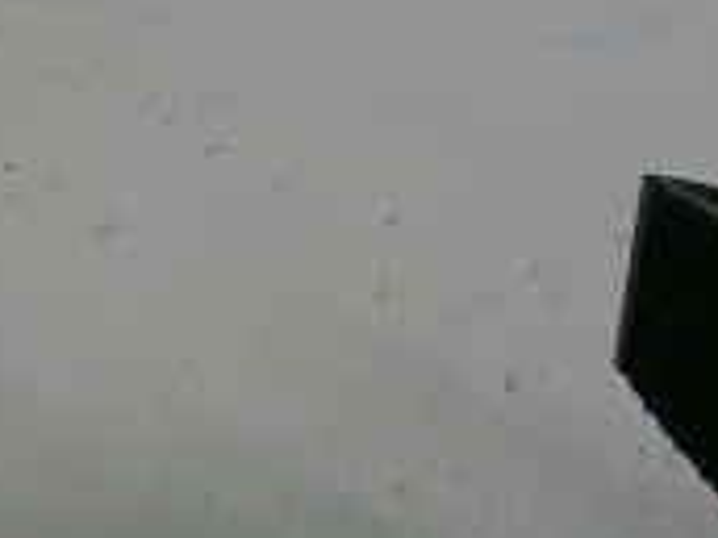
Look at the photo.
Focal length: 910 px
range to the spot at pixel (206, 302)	16.6 cm
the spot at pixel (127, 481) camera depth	13.9 cm
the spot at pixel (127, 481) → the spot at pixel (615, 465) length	7.5 cm
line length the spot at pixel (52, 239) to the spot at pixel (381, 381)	7.0 cm
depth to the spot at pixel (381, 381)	15.7 cm
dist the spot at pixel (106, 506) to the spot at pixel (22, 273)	5.4 cm
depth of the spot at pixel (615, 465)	15.1 cm
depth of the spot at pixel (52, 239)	17.4 cm
